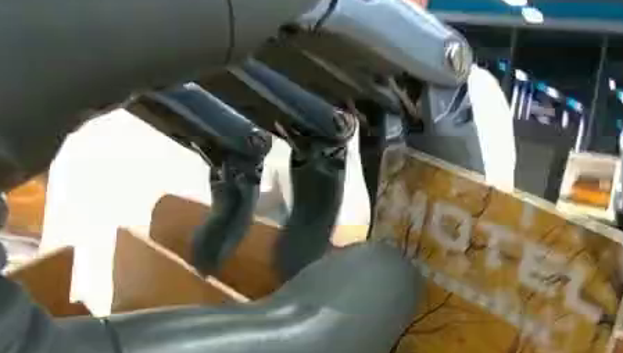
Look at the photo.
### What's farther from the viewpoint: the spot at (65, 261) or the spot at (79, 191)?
The spot at (79, 191), I'd say.

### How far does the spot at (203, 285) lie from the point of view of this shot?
Its depth is about 7.9 inches.

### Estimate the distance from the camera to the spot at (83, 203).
Roughly 24.3 inches.

